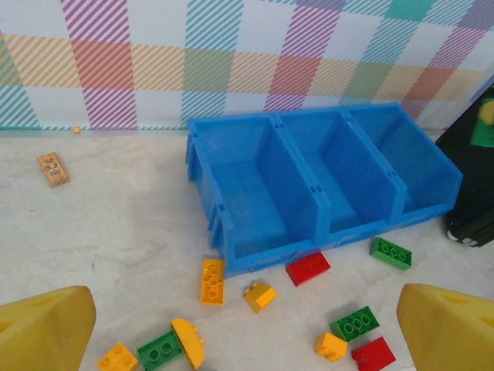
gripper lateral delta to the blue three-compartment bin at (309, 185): 10 centimeters to the right.
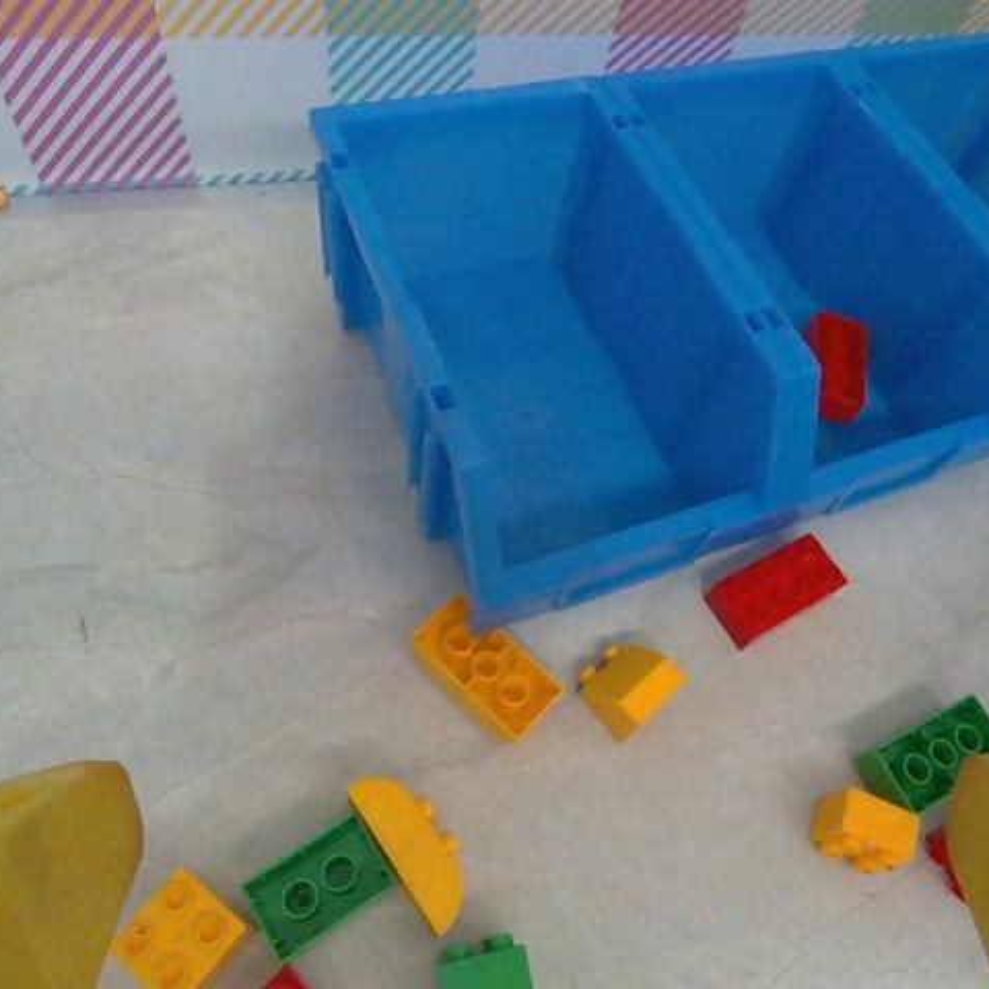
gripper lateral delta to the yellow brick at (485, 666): 2 centimeters to the left.
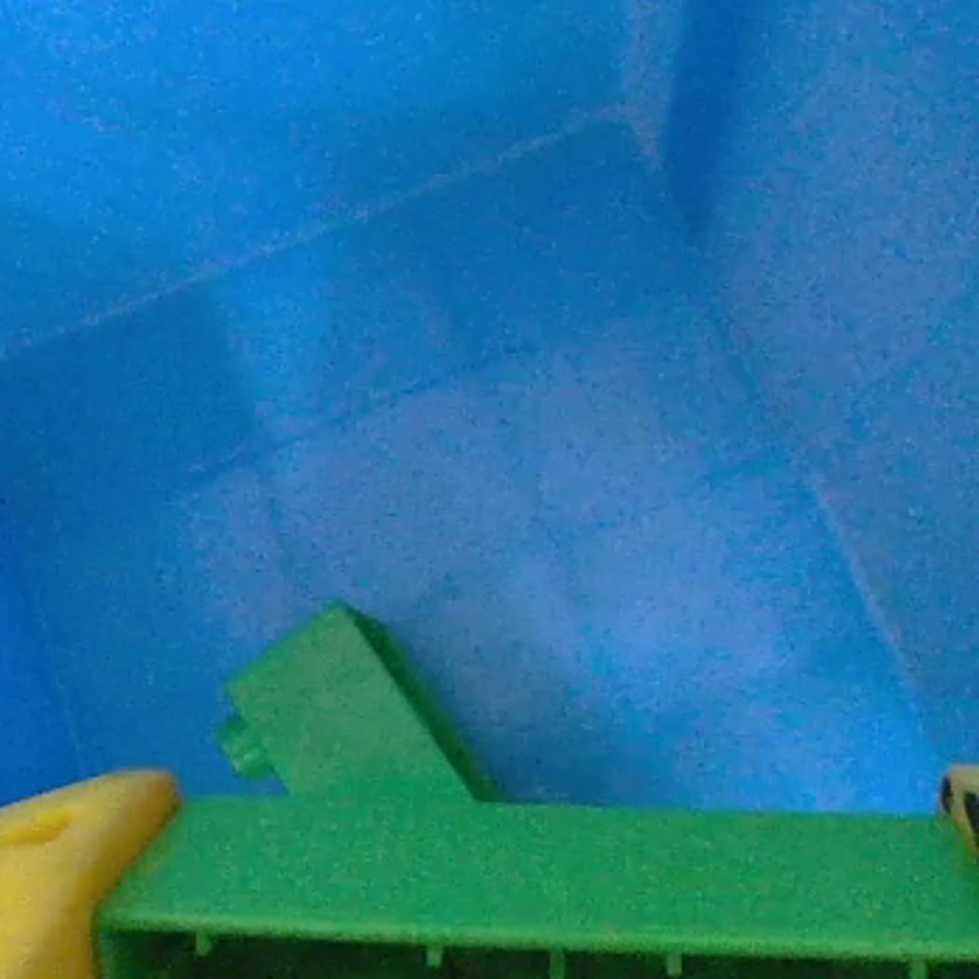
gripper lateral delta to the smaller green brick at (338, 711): 3 centimeters to the left.
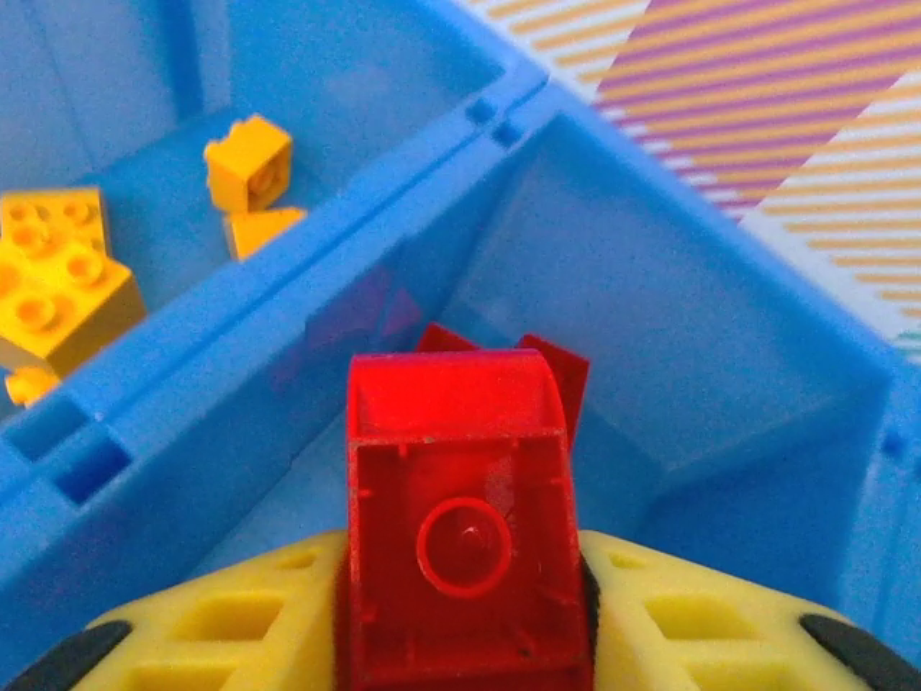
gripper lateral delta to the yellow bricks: 10 centimeters to the left.
